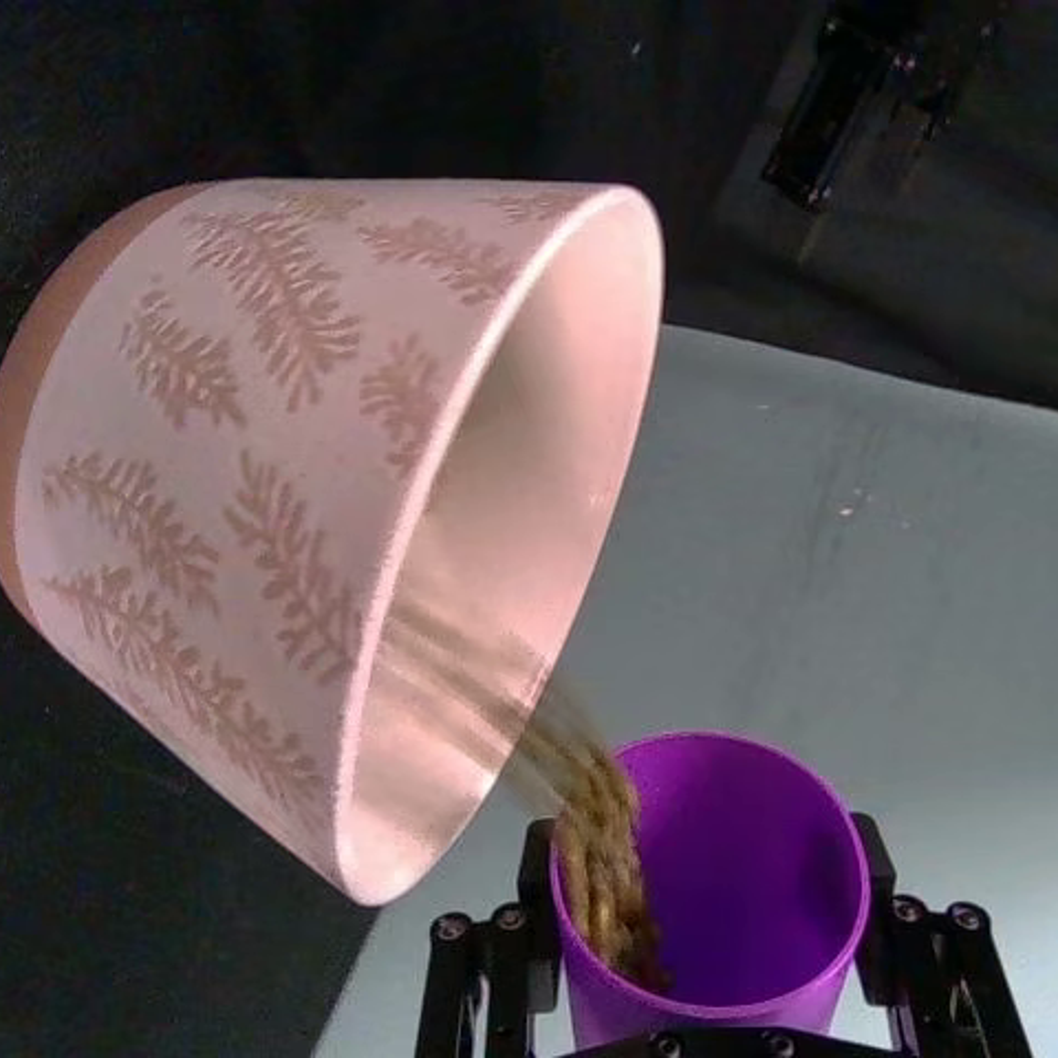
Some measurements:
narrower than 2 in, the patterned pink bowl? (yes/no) No.
